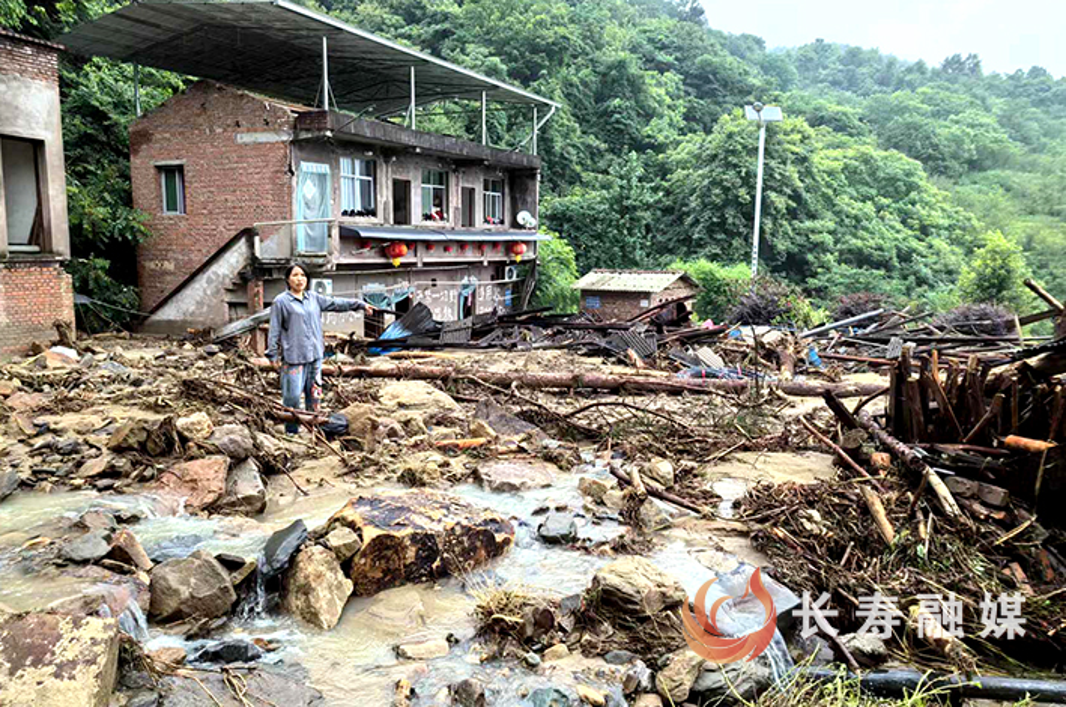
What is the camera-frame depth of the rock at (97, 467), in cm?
727.7
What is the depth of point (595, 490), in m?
7.562
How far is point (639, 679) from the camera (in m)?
4.387
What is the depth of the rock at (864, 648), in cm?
493.8
